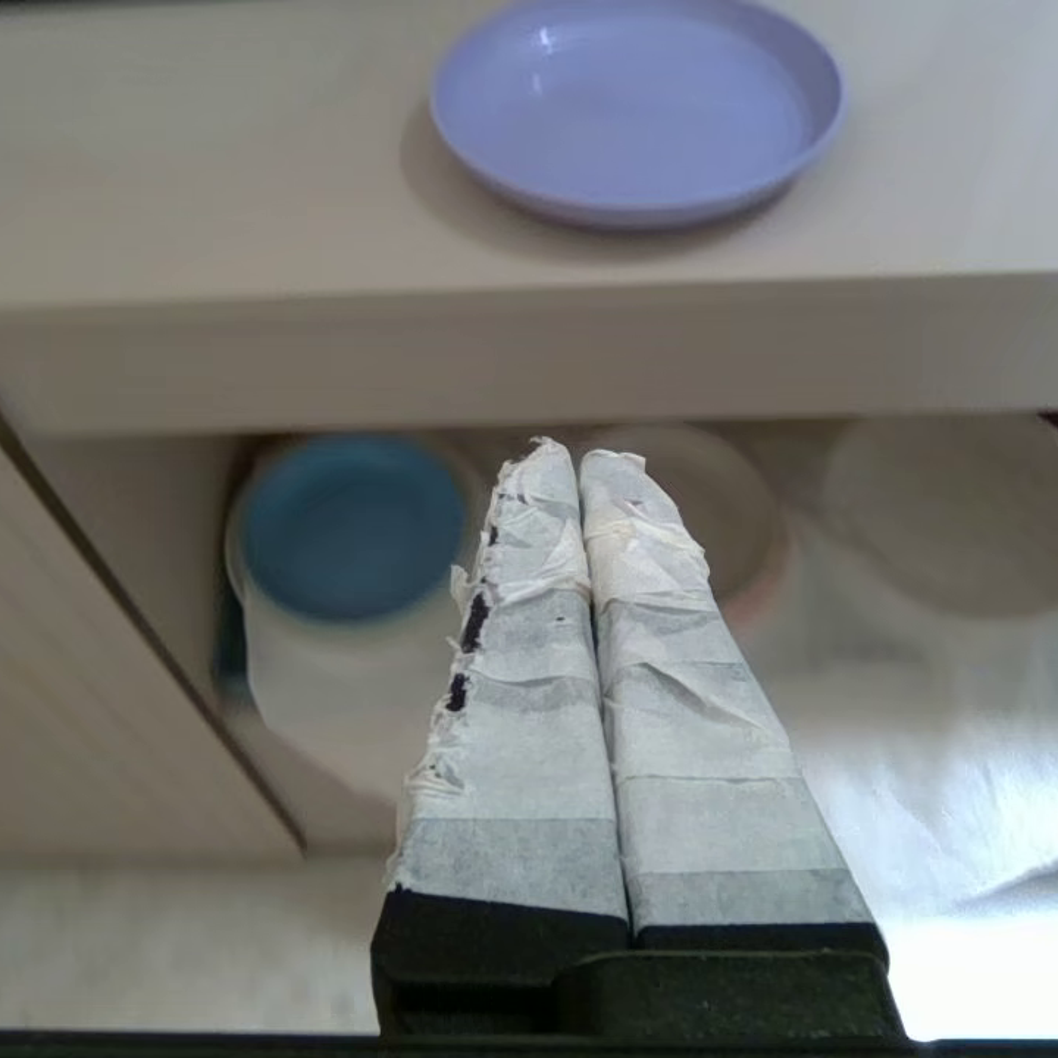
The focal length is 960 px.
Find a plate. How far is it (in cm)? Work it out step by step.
Position in the image: (637, 106)
Endpoints: (431, 116), (841, 116)
Apparent size = 841 - 431 = 410 px
Actual size: about 19.6 cm
Depth = focal length * actual size / apparent size = 960 * 19.6 / 410 = 45.9 cm
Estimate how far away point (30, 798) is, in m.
0.97
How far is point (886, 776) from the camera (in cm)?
80.0
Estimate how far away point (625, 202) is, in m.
0.41
